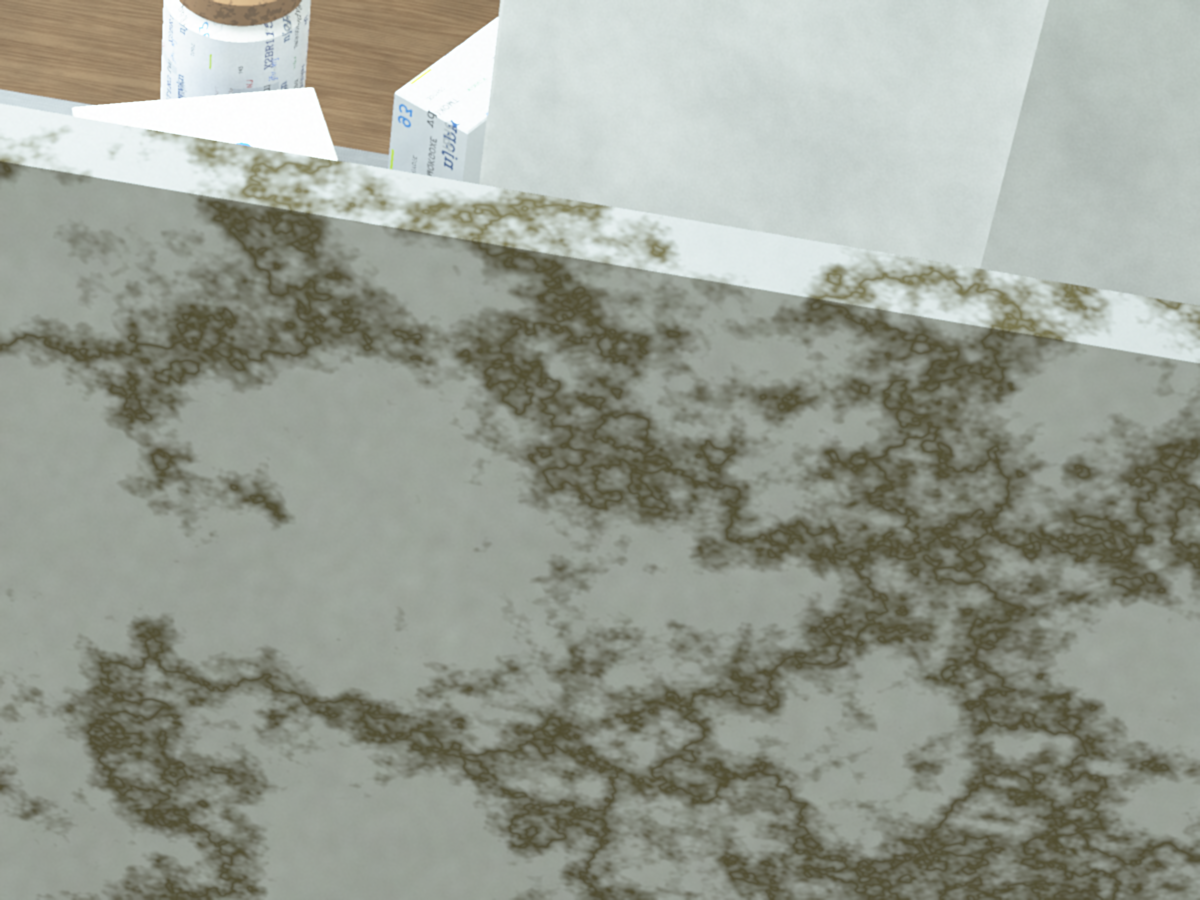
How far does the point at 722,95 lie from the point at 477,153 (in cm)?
23.0

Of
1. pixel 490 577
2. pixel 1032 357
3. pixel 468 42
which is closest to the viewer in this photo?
pixel 1032 357

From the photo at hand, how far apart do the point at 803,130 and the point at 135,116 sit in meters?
0.307

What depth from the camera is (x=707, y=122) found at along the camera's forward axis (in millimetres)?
1254

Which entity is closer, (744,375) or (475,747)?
(744,375)

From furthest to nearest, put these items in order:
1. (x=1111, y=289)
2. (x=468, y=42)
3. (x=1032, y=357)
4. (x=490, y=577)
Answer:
(x=468, y=42) > (x=1111, y=289) > (x=490, y=577) > (x=1032, y=357)

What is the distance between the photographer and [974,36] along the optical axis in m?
1.153

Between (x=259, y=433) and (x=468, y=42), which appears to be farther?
(x=468, y=42)

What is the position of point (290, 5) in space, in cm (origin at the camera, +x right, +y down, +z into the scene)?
(-13.7, -19.6, 151.2)

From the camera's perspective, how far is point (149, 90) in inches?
103.88

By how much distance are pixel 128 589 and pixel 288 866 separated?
0.111 metres

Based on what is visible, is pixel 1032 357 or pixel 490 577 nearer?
pixel 1032 357

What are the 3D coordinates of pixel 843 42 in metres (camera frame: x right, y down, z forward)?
(0.085, -0.142, 1.192)

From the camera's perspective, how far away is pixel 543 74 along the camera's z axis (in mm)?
1295

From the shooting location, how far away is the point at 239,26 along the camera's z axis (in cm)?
150.8

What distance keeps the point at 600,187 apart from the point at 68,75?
4.615ft

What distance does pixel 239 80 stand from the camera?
1523 millimetres

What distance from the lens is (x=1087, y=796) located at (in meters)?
0.884

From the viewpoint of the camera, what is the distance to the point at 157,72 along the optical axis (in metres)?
2.655

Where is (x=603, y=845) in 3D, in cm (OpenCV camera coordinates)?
(0.1, 10.6, 92.1)

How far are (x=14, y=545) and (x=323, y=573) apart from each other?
0.080 metres

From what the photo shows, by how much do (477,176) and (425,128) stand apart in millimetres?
32

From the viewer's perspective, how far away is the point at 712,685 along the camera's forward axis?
0.872 metres
